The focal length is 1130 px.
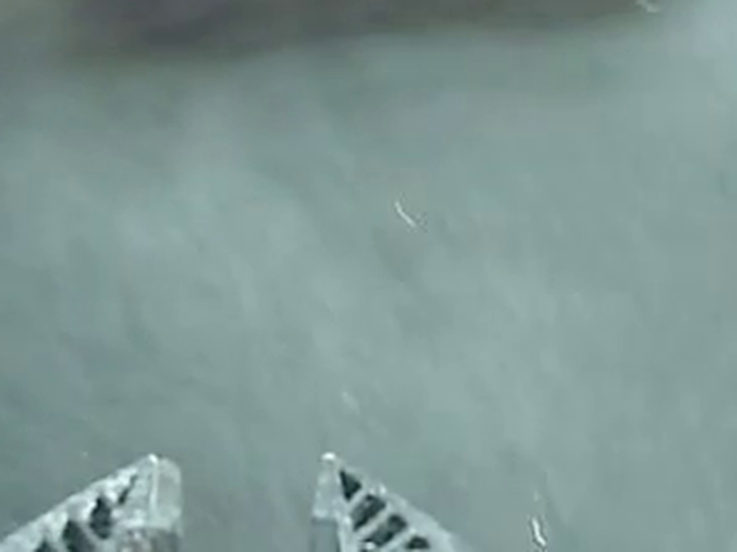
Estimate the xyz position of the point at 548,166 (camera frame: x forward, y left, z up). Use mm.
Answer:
(221, -33, 21)

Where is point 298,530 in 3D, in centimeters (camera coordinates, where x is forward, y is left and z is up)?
(19.0, 1.2, -4.3)

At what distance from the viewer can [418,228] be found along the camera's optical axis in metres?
0.211

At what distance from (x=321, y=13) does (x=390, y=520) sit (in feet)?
0.415

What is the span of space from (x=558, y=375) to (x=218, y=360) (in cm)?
6.1

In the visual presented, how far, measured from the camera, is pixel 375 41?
0.220m

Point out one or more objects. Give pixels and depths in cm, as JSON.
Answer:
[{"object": "table", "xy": [628, 233], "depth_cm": 22.1}]

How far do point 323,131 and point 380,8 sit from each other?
0.028 metres

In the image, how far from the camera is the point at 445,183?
0.215 metres

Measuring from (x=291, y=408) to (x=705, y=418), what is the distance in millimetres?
75

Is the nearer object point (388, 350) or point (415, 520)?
point (415, 520)

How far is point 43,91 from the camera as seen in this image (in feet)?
0.663

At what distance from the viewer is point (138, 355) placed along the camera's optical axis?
0.192 meters

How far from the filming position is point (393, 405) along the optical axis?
200mm

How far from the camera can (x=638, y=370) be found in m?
0.213

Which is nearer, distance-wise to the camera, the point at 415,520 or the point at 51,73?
the point at 415,520

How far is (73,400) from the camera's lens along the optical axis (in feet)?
0.615
